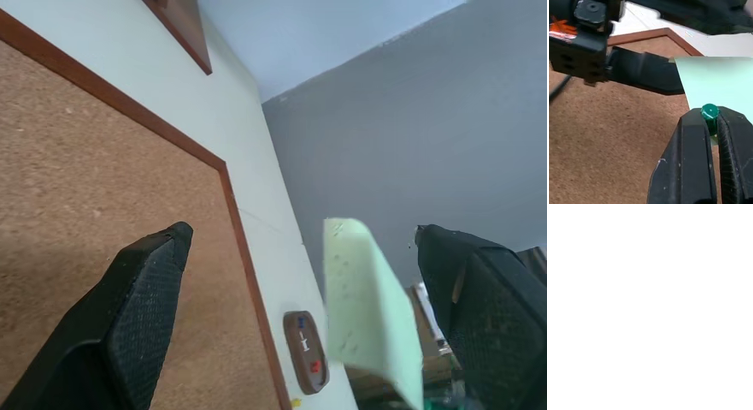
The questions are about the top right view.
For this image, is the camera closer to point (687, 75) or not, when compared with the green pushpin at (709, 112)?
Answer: nope
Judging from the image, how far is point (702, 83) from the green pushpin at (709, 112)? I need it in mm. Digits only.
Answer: 39
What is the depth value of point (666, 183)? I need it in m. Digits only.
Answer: 0.063
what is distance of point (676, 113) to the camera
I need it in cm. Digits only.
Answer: 27.1
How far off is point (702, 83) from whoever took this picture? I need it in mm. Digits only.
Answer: 133
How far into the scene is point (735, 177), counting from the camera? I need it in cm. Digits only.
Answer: 6.2
